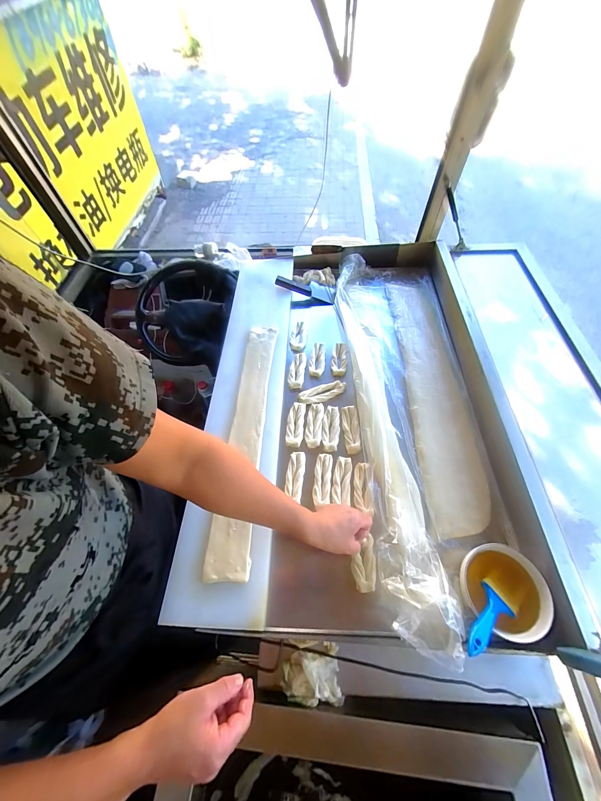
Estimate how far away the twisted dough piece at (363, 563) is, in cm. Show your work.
Opposite edges: (368, 534), (373, 592)
Actual size across the line of sight ≈ 10.1 cm
Size in the image = √((373 - 368)² + (592 - 534)²) = 58 px
Focal length ≈ 280 px
Depth = focal length · actual size / size in the image = 280 · 10.1 / 58 = 48.8 cm
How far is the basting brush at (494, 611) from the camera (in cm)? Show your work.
Opposite edges: (494, 580), (474, 656)
Actual size across the line of sight ≈ 11.6 cm
Size in the image = √((494 - 474)² + (656 - 580)²) = 79 px
Depth = focal length · actual size / size in the image = 280 · 11.6 / 79 = 41.1 cm
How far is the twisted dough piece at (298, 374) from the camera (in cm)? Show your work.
Opposite edges: (299, 353), (294, 390)
Actual size across the line of sight ≈ 9.6 cm
Size in the image = √((299 - 294)² + (390 - 353)²) = 37 px
Depth = focal length · actual size / size in the image = 280 · 9.6 / 37 = 72.6 cm
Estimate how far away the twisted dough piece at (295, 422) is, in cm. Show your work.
Opposite edges: (298, 402), (292, 448)
Actual size across the line of sight ≈ 10.6 cm
Size in the image = √((298 - 292)² + (448 - 402)²) = 46 px
Depth = focal length · actual size / size in the image = 280 · 10.6 / 46 = 64.5 cm
